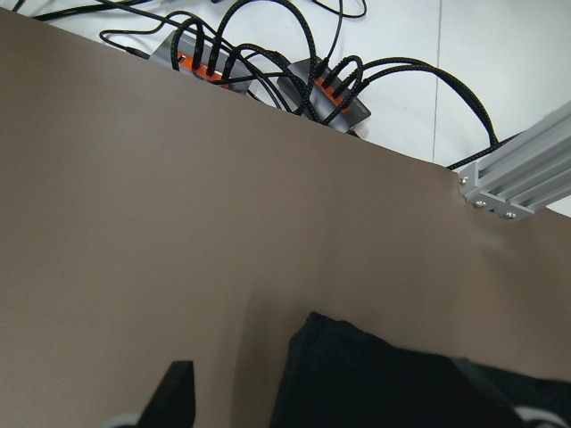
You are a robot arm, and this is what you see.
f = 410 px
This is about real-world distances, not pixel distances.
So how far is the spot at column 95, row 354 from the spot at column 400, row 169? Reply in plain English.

About 28.8 cm, straight-line.

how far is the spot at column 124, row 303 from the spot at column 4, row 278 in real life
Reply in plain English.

6.9 cm or so.

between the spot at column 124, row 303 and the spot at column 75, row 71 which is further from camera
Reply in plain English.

The spot at column 75, row 71 is farther.

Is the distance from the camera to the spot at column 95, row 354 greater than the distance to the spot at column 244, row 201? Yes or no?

no

